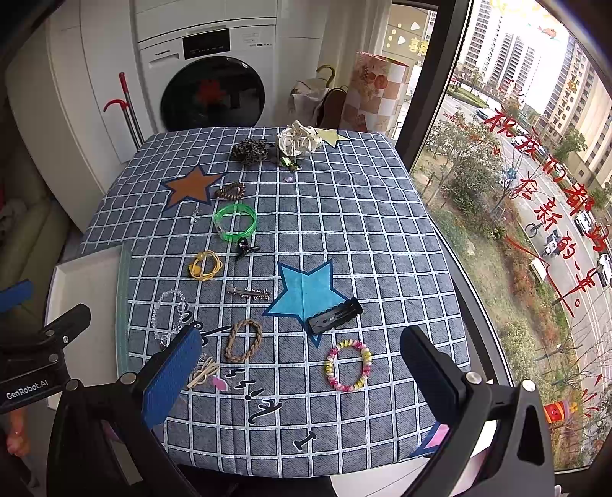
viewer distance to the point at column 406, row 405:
10 inches
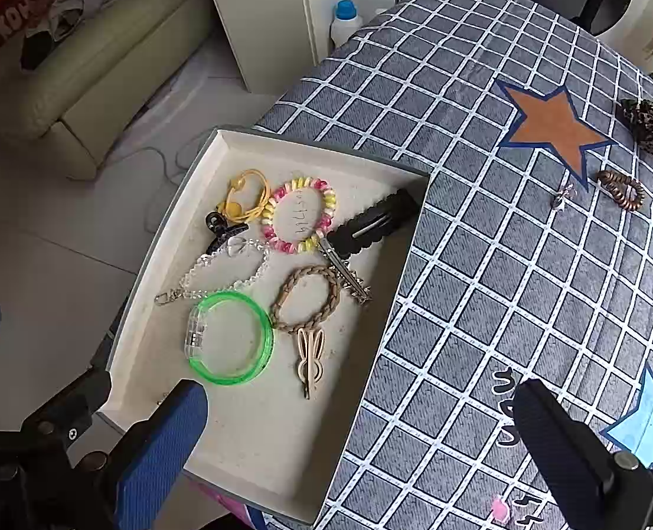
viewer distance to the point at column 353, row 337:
11 inches
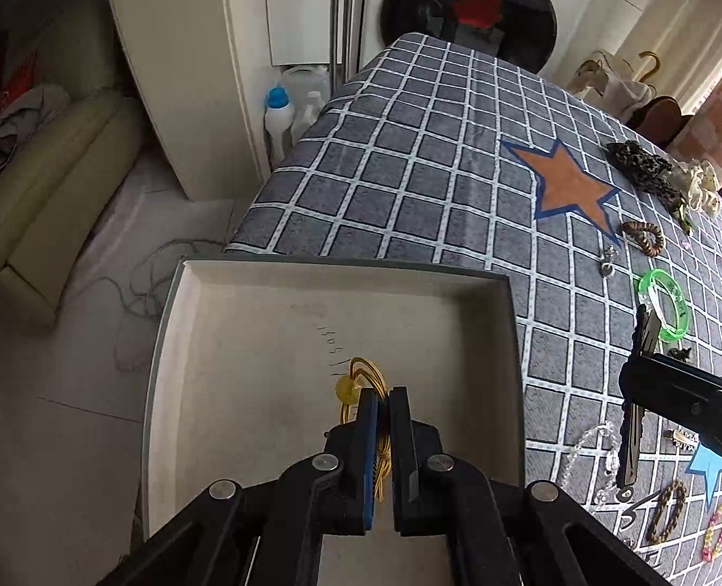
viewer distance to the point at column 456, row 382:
8 inches
